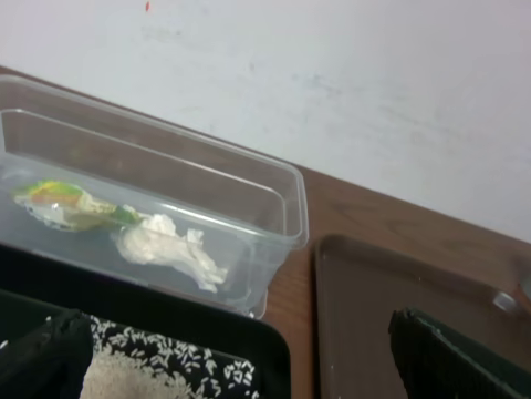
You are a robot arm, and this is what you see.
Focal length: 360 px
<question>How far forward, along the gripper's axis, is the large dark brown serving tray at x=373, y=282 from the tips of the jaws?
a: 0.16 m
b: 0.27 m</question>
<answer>b</answer>
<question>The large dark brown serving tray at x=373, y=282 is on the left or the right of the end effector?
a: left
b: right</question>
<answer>b</answer>
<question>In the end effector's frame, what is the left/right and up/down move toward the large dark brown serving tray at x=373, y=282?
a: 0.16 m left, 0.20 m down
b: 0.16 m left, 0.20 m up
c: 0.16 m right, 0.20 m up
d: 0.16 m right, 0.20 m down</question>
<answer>d</answer>
